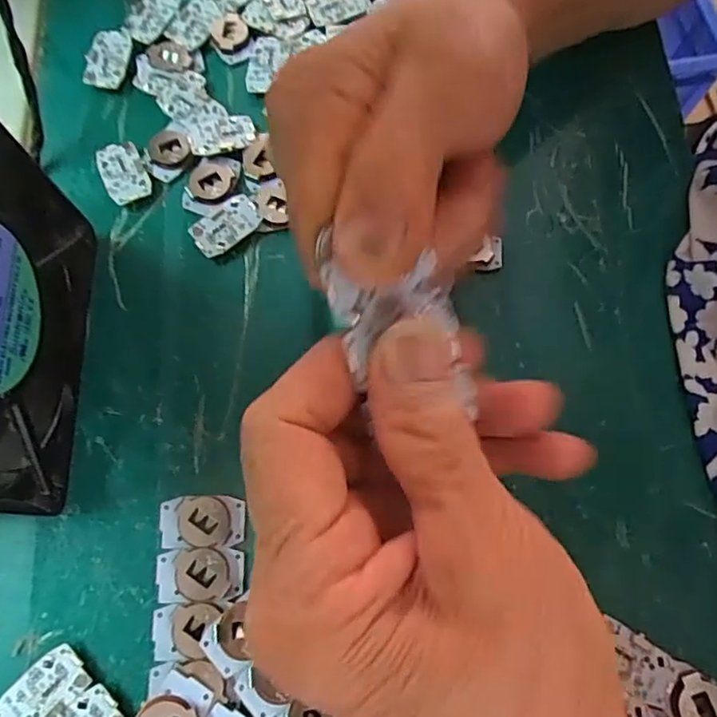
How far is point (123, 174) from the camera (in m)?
0.254
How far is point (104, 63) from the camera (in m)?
0.270
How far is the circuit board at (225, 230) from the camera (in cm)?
25.0
